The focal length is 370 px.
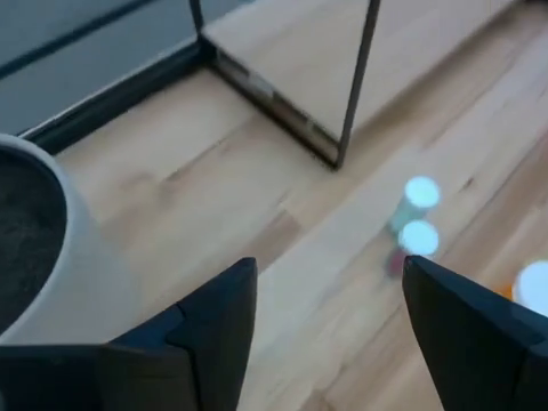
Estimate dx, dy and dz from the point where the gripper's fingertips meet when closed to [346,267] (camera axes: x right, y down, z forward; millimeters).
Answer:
(46, 33, 205)

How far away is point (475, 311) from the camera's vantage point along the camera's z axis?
6.8 centimetres

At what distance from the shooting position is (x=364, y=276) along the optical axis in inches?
12.18

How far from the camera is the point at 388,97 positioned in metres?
0.342

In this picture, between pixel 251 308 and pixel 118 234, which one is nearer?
pixel 251 308

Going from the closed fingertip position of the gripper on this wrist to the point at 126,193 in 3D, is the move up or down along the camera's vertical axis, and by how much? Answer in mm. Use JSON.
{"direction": "up", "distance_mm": 31}

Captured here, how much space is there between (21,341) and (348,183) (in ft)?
0.896

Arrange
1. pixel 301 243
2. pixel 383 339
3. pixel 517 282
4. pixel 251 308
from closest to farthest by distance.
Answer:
1. pixel 251 308
2. pixel 517 282
3. pixel 383 339
4. pixel 301 243

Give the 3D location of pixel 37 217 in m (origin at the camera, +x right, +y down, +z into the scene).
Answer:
(-0.127, 0.006, 0.204)

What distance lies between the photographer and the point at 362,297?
0.301m

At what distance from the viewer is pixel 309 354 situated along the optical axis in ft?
0.922

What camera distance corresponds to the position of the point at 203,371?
2.52 inches

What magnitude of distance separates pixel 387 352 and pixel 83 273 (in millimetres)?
220

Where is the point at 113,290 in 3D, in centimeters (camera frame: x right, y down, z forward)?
(-10.3, 5.5, 24.3)

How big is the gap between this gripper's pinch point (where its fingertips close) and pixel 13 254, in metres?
0.174

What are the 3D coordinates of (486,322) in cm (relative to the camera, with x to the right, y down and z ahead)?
(3.8, 2.1, 6.4)

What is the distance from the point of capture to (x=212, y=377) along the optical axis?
0.069 m

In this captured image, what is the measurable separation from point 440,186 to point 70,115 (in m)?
0.370

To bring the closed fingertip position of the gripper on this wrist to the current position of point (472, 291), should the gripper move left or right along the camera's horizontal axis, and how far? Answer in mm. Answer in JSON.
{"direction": "right", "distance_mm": 26}

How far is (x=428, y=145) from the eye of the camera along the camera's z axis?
372 millimetres

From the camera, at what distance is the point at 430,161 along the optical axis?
36.3 cm

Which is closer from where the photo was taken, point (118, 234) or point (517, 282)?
point (517, 282)

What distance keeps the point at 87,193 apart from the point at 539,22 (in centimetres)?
57.9

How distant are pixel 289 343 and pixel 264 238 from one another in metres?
0.091

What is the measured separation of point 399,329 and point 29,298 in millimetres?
248

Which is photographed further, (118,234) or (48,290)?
(118,234)

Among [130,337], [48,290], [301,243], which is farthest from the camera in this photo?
[301,243]
